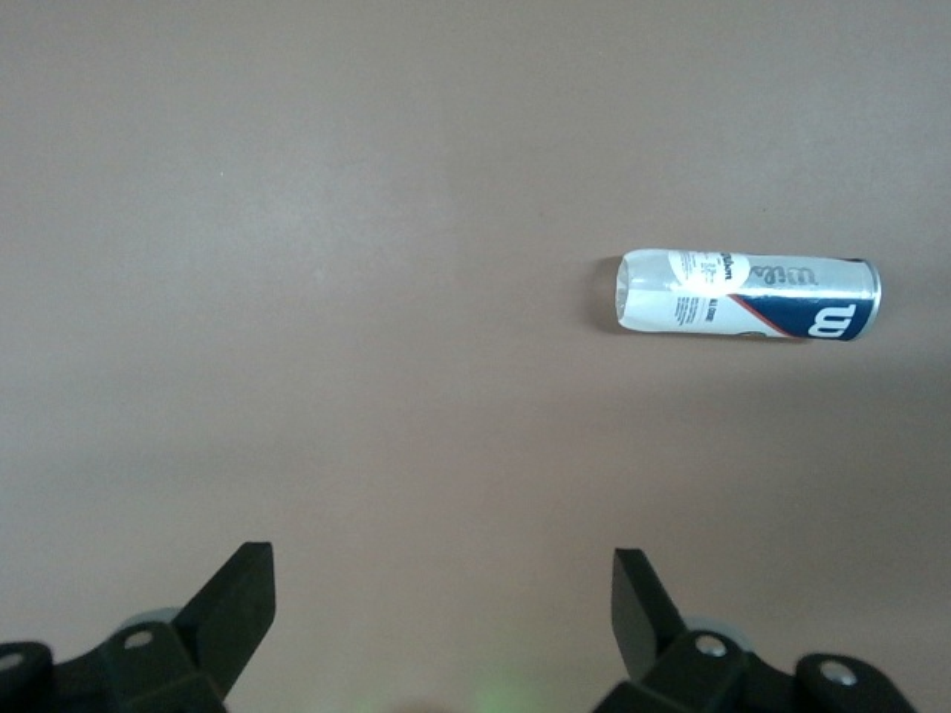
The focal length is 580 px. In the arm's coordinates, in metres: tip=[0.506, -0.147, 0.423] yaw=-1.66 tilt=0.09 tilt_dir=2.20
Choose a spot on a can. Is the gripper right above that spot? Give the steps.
Can: at (672, 290)
Where the gripper would land: (498, 362)
Offset right in the picture ≈ 0.154 m
Offset up in the picture ≈ 0.071 m
Picture right, in the arm's axes = (cos(yaw), sin(yaw)) = (cos(-1.66), sin(-1.66)) = (-0.089, -0.996)
Picture up, in the arm's axes = (-sin(yaw), cos(yaw)) = (0.996, -0.089)
Move = offset right × picture right + offset up × picture up = 0.154 × (-0.089, -0.996) + 0.071 × (0.996, -0.089) = (0.057, -0.160) m
Target = tip + move = (0.506, -0.147) + (0.057, -0.160) = (0.563, -0.307) m
Length of the move = √(0.057² + (-0.160)²) = 0.170 m
Lined up (within 0.02 m)? 0.170 ≥ 0.02, so no
